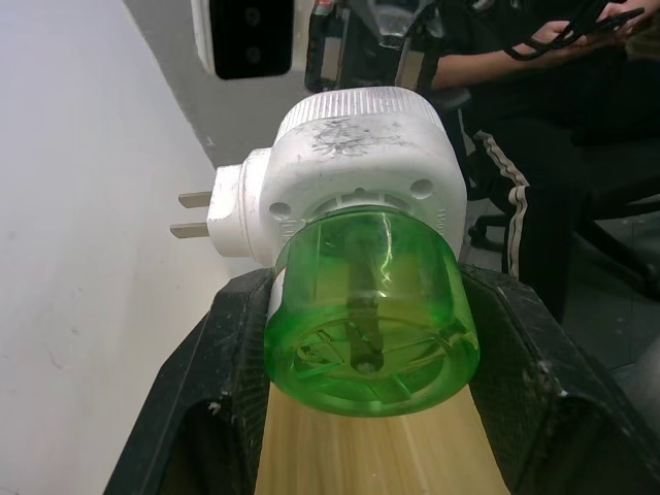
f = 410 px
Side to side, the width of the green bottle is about 1.5in.
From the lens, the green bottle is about 2.9in away.
